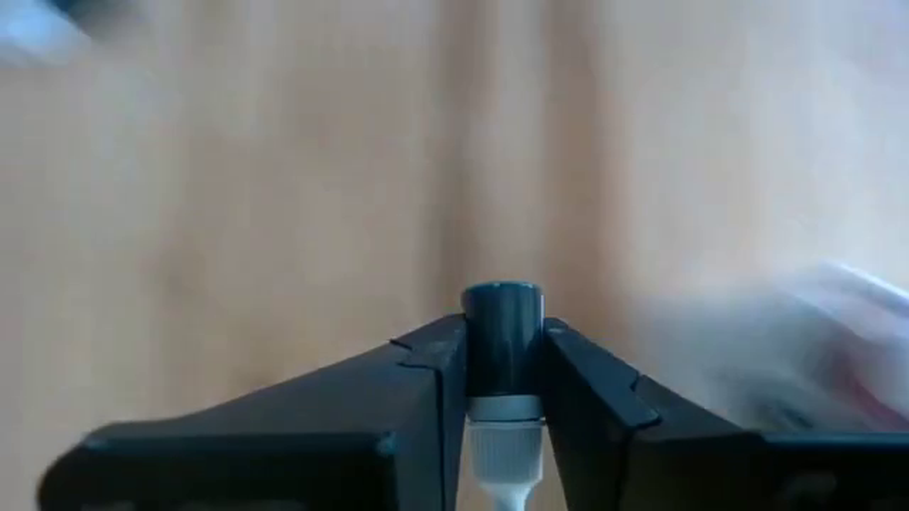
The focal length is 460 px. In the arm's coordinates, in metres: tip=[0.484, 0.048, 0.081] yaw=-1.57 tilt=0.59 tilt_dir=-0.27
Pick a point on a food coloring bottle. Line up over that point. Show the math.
Food coloring bottle: pixel (500, 320)
Spot straight below the gripper: (507, 334)
Offset right in the image ≈ -0.005 m
Offset up in the image ≈ 0.003 m
Image right, in the arm's axes = (cos(yaw), sin(yaw)) = (cos(-1.57), sin(-1.57)) = (0.001, -1.000)
Image up, in the arm's axes = (-sin(yaw), cos(yaw)) = (1.000, 0.001)
Move = offset right · image right + offset up · image up = -0.005 · (0.001, -1.000) + 0.003 · (1.000, 0.001) = (0.003, 0.005) m
Goal = tip + move = (0.484, 0.048) + (0.003, 0.005) = (0.487, 0.053) m
Distance to move = √(0.003² + 0.005²) = 0.006 m
Lined up to begin with (within 0.02 m)? 0.006 < 0.02, so yes
